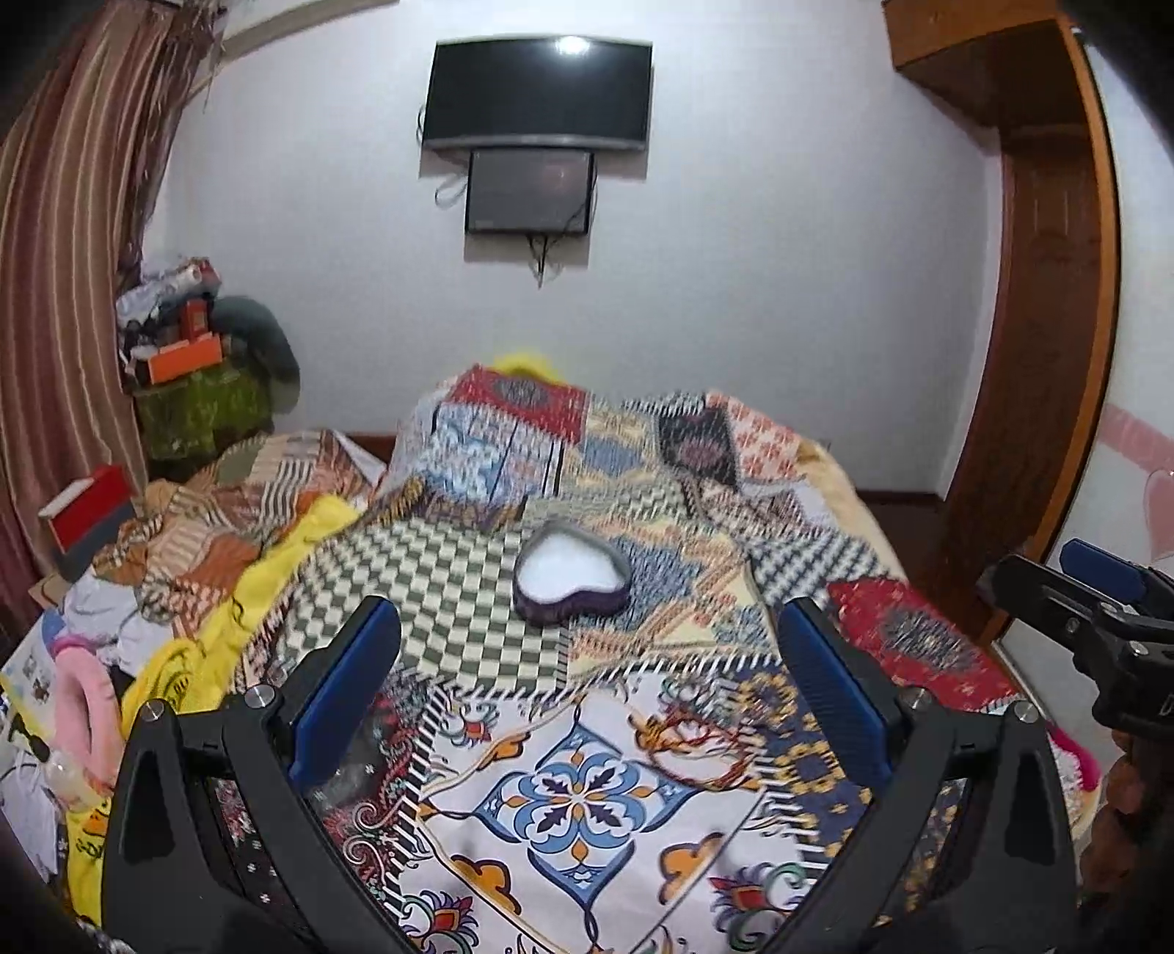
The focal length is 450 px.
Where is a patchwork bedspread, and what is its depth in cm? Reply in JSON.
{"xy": [602, 800], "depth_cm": 17.9}
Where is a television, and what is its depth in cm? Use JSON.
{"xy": [540, 92], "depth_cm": 106.1}
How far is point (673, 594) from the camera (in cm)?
37.1
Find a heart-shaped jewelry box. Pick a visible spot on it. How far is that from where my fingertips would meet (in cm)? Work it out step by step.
Where the fingertips would meet: at (587, 590), depth ≈ 13.1 cm
Heart-shaped jewelry box: at (571, 580), depth ≈ 37.5 cm
Ahead = object depth - fingertip depth = 37.5 - 13.1 = 24.4 cm
Right of the fingertips ≈ -1.4 cm
Down from the fingertips ≈ 5.6 cm
Total distance = √(ahead² + right² + down²) = √(24.4² + (-1.4)² + 5.6²) = 25.1 cm
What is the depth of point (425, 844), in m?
0.16
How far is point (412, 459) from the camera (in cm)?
61.8
